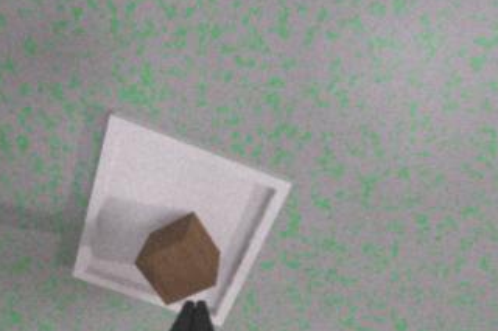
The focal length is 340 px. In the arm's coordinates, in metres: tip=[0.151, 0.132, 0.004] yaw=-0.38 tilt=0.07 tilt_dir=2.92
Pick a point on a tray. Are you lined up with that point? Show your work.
Tray: at (164, 193)
Going straight down, the gripper lands at: (200, 284)
Error right in the image ≈ -0.025 m
Error up in the image ≈ 0.041 m
Image right, in the arm's axes = (cos(yaw), sin(yaw)) = (cos(-0.38), sin(-0.38)) = (0.929, -0.371)
Image up, in the arm's axes = (-sin(yaw), cos(yaw)) = (0.371, 0.929)
Move = error right × image right + error up × image up = -0.025 × (0.929, -0.371) + 0.041 × (0.371, 0.929) = (-0.008, 0.047) m
Target = tip + move = (0.151, 0.132) + (-0.008, 0.047) = (0.143, 0.179) m
Distance to move = √((-0.008)² + 0.047²) = 0.048 m
Lined up (within 0.02 m)? 0.048 ≥ 0.02, so no
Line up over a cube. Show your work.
Cube: at (179, 260)
Going straight down, the gripper lands at: (200, 284)
Error right in the image ≈ -0.011 m
Error up in the image ≈ 0.016 m
Image right, in the arm's axes = (cos(yaw), sin(yaw)) = (cos(-0.38), sin(-0.38)) = (0.929, -0.371)
Image up, in the arm's axes = (-sin(yaw), cos(yaw)) = (0.371, 0.929)
Move = error right × image right + error up × image up = -0.011 × (0.929, -0.371) + 0.016 × (0.371, 0.929) = (-0.004, 0.019) m
Target = tip + move = (0.151, 0.132) + (-0.004, 0.019) = (0.147, 0.151) m
Distance to move = √((-0.004)² + 0.019²) = 0.019 m
Lined up before moving (within 0.02 m)? 0.019 < 0.02, so yes
